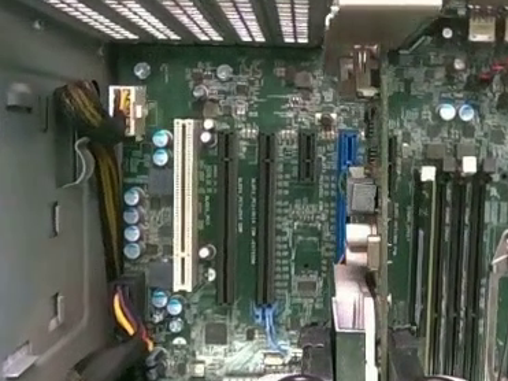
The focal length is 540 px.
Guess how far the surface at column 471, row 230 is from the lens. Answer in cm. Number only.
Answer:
26.7
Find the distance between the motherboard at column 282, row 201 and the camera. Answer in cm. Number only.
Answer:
27.9
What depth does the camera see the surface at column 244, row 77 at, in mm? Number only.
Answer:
276
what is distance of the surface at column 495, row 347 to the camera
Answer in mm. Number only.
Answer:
274
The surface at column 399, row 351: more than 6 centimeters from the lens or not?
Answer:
Yes
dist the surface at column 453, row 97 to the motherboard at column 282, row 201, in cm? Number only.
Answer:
10.3
